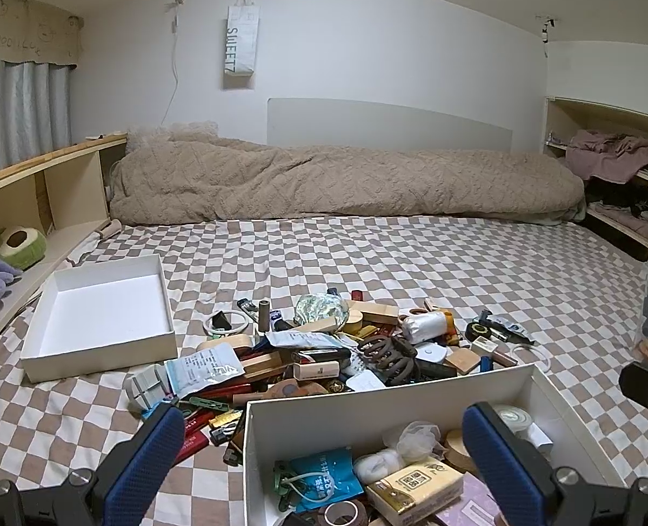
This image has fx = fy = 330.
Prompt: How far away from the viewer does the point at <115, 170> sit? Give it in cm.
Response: 98.4

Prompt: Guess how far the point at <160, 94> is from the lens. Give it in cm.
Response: 112.7

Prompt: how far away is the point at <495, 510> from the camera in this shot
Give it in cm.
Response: 21.3

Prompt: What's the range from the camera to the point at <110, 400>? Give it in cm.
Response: 35.8

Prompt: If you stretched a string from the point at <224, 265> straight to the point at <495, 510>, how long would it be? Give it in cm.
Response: 71.6

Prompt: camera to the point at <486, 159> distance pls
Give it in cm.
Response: 126.1

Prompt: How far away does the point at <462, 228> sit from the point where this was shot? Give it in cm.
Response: 107.2

